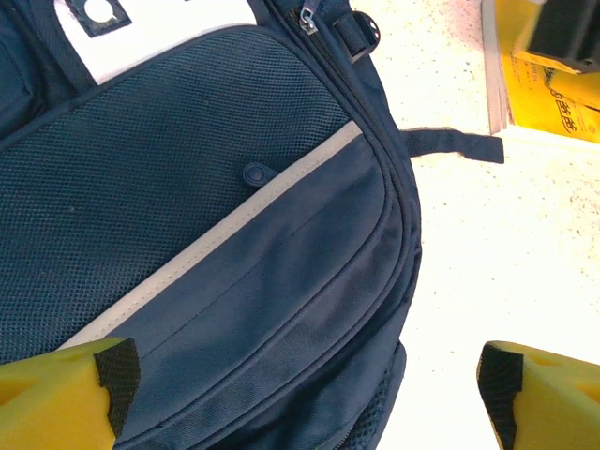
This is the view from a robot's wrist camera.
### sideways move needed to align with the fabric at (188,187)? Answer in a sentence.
The horizontal offset in the image from the tool tip to the fabric at (188,187) is 0.059 m left.

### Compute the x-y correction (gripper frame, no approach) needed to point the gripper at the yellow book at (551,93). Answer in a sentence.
To line the gripper up with the yellow book at (551,93) in its own frame, it should move 0.228 m right and 0.029 m up.

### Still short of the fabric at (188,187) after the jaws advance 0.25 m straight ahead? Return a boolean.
False

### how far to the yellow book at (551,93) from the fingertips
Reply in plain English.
Distance from the fingertips to the yellow book at (551,93): 0.373 m.

